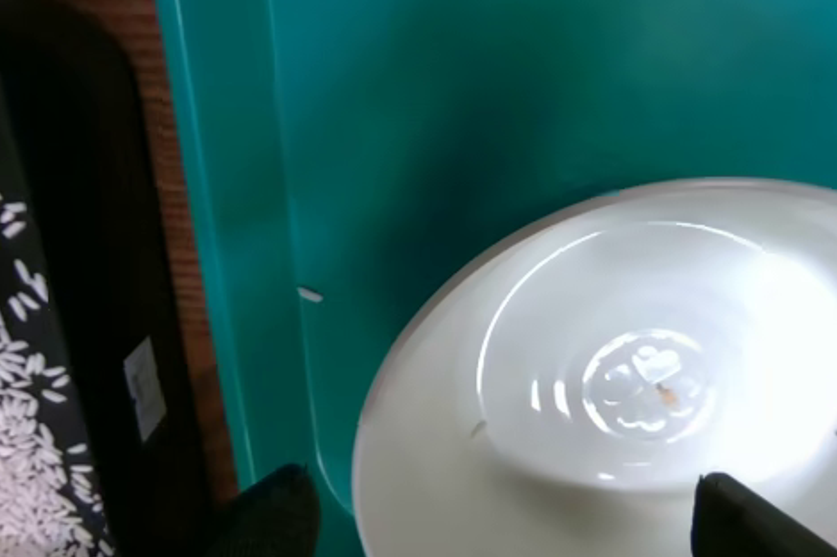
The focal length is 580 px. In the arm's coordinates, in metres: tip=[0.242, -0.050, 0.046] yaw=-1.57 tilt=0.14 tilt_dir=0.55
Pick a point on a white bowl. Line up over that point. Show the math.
White bowl: at (732, 325)
Spot straight below the gripper: (518, 363)
Offset right in the picture ≈ 0.049 m
Offset up in the picture ≈ 0.012 m
Picture right, in the arm's axes = (cos(yaw), sin(yaw)) = (cos(-1.57), sin(-1.57)) = (0.001, -1.000)
Picture up, in the arm's axes = (-sin(yaw), cos(yaw)) = (1.000, 0.001)
Move = offset right × picture right + offset up × picture up = 0.049 × (0.001, -1.000) + 0.012 × (1.000, 0.001) = (0.012, -0.049) m
New position = tip + move = (0.242, -0.050) + (0.012, -0.049) = (0.254, -0.099) m
Length of the move = √(0.012² + (-0.049)²) = 0.050 m
Lined up before moving (within 0.02 m)? 0.050 ≥ 0.02, so no
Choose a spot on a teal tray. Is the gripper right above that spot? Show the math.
Teal tray: at (420, 102)
Spot straight below the gripper: (518, 363)
Offset right in the picture ≈ -0.023 m
Offset up in the picture ≈ 0.060 m
Picture right, in the arm's axes = (cos(yaw), sin(yaw)) = (cos(-1.57), sin(-1.57)) = (0.001, -1.000)
Picture up, in the arm's axes = (-sin(yaw), cos(yaw)) = (1.000, 0.001)
Move = offset right × picture right + offset up × picture up = -0.023 × (0.001, -1.000) + 0.060 × (1.000, 0.001) = (0.060, 0.023) m
New position = tip + move = (0.242, -0.050) + (0.060, 0.023) = (0.302, -0.027) m
Length of the move = √(0.060² + 0.023²) = 0.064 m
Lined up (within 0.02 m)? 0.064 ≥ 0.02, so no
